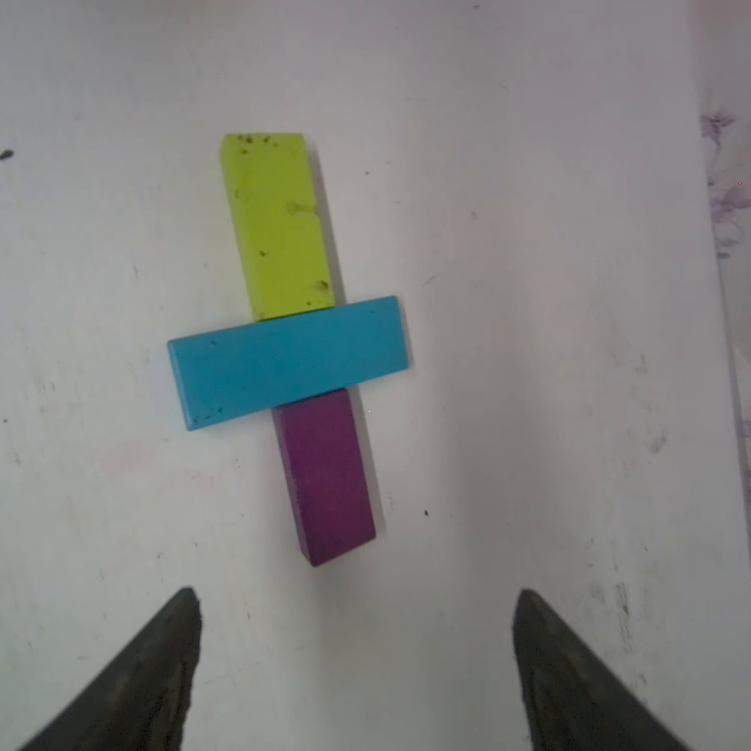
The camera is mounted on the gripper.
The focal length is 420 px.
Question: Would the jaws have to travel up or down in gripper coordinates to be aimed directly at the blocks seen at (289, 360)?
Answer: For pointing at the blocks seen at (289, 360), the required vertical shift in gripper coordinates is up.

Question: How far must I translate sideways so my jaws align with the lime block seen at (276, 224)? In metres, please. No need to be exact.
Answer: 0.03 m to the left to line up with the lime block seen at (276, 224).

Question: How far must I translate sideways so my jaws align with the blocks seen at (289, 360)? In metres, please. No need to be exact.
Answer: 0.02 m to the left to line up with the blocks seen at (289, 360).

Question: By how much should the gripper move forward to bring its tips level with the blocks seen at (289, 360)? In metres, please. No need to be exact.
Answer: Approx. 0.08 m.

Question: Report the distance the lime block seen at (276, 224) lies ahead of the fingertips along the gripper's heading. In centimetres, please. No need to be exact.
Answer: The lime block seen at (276, 224) is 10 cm ahead.

